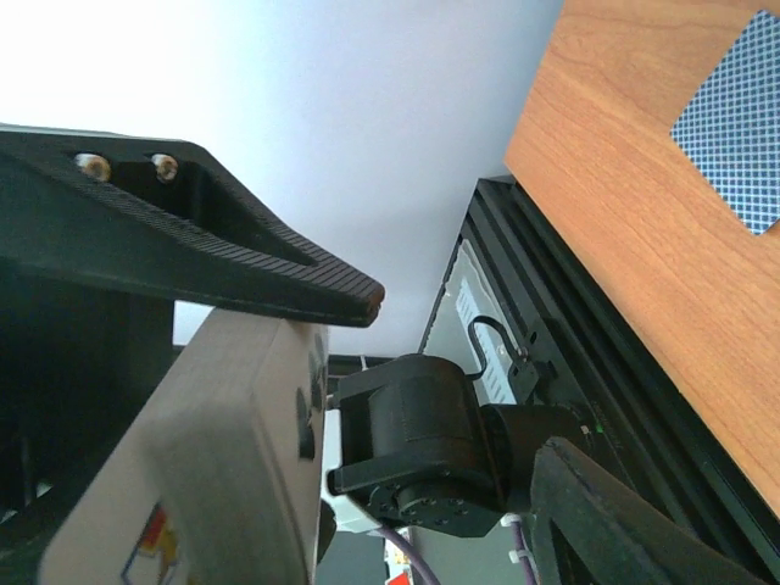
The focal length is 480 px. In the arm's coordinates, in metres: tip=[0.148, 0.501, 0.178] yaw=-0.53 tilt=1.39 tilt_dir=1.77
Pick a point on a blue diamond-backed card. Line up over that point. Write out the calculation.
Blue diamond-backed card: at (726, 131)
Going straight down, the gripper lands: right of the picture
Offset right in the picture ~ -0.035 m
Offset up in the picture ~ 0.147 m
Picture right, in the arm's axes = (cos(yaw), sin(yaw)) = (cos(-0.53), sin(-0.53)) = (0.863, -0.506)
Picture up, in the arm's axes = (-sin(yaw), cos(yaw)) = (0.506, 0.863)
Move = offset right * picture right + offset up * picture up = -0.035 * (0.863, -0.506) + 0.147 * (0.506, 0.863) = (0.044, 0.145) m
New position = tip + move = (0.148, 0.501) + (0.044, 0.145) = (0.192, 0.646) m
Length of the move = sqrt(0.044**2 + 0.145**2) = 0.152 m
Already lined up (within 0.02 m)? 0.152 >= 0.02, so no
